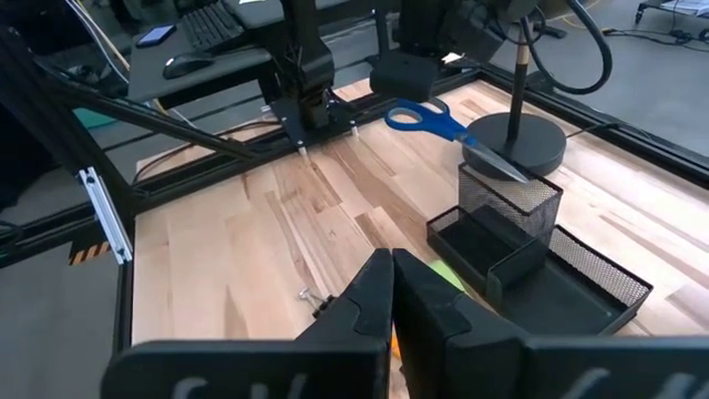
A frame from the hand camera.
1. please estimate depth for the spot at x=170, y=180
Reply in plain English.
64.6 cm or so.
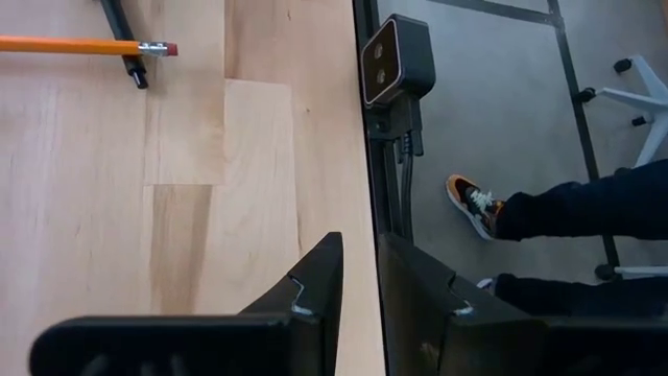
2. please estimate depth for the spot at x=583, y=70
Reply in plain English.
164.0 cm or so.
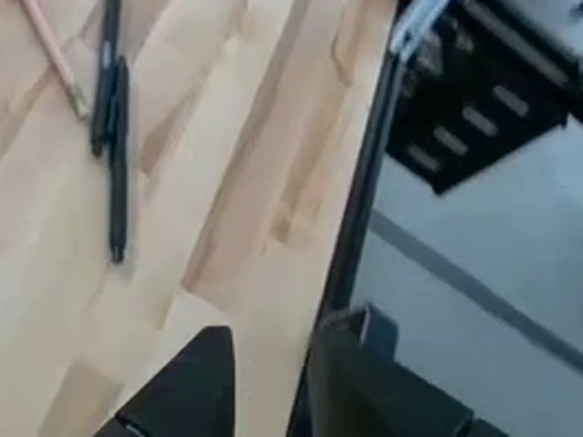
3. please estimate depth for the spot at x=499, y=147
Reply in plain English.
82.5 cm or so.
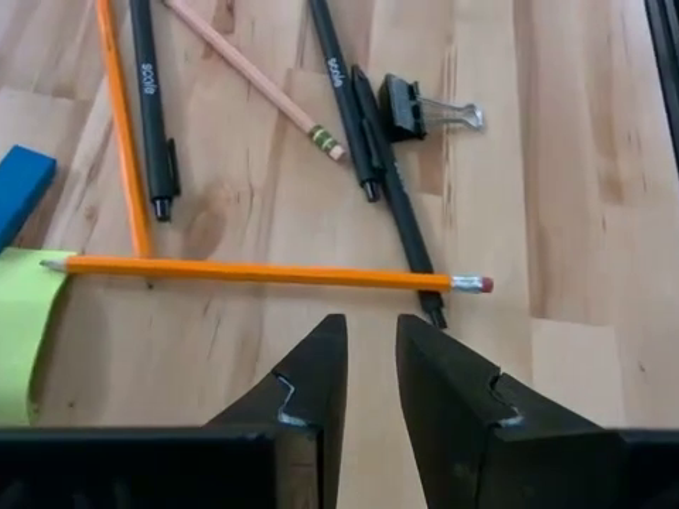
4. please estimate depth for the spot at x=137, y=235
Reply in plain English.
19.7 cm or so.
